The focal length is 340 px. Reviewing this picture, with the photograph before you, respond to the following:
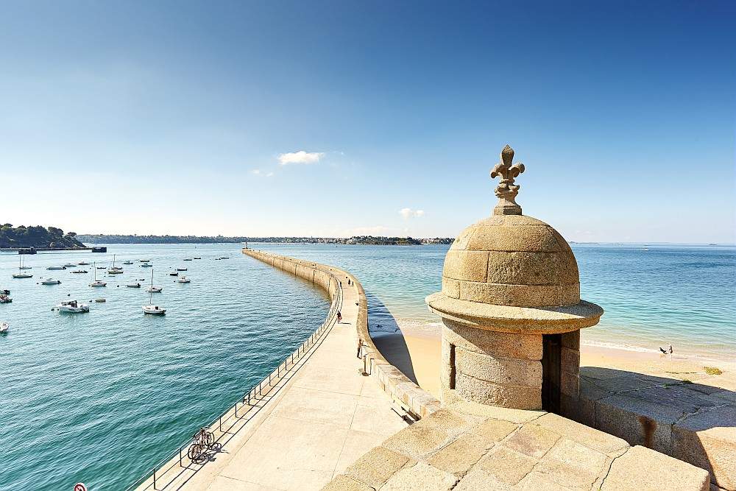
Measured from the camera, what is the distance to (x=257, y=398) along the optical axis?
37.5 ft

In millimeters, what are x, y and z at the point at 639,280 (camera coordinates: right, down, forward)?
(49534, 6301, 61281)

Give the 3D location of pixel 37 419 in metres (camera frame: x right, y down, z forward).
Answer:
(-14.37, 7.54, 14.61)

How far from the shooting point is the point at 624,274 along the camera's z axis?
238 feet

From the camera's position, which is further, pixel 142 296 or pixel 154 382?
pixel 142 296

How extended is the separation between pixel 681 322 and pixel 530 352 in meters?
38.2

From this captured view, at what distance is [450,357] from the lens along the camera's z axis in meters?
4.61

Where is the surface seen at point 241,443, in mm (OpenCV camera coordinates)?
(-3358, 5236, 8898)

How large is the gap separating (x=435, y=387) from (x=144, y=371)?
16.2 meters

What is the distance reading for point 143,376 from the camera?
1839cm

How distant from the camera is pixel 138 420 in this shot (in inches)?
555

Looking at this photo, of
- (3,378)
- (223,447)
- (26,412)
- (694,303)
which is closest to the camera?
(223,447)

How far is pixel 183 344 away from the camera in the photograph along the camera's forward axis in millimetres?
23984

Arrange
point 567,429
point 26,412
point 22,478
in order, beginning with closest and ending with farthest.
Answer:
point 567,429 < point 22,478 < point 26,412

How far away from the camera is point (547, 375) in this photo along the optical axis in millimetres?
4934

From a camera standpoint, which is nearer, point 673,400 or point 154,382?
point 673,400

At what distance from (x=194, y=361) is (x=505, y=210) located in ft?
70.8

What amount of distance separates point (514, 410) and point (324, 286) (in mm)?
45982

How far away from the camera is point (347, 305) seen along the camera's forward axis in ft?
93.2

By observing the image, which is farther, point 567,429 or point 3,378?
point 3,378

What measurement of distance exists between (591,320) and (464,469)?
2.27m

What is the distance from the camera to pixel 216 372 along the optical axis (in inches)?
741

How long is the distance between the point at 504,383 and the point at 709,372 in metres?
3.84
